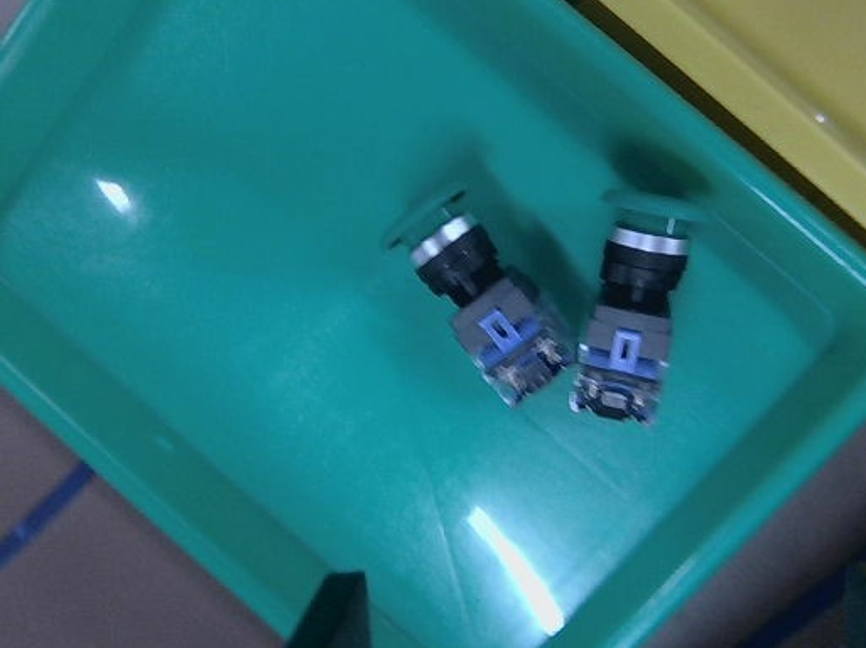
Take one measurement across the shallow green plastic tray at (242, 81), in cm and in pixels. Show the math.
True size ≈ 24.7 cm
Edges: (165, 529), (592, 30)
Size in pixels = √((592 − 165)² + (529 − 30)²) = 657 px
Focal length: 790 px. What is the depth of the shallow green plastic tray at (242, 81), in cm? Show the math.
Distance from the camera = focal length × true size / size in pixels = 790 × 24.7 / 657 = 29.7 cm
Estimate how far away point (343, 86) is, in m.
0.301
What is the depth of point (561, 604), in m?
0.314
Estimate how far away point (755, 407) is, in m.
0.296
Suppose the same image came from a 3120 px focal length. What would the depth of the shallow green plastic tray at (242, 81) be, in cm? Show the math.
Distance from the camera = focal length × true size / size in pixels = 3120 × 24.7 / 657 = 117.3 cm
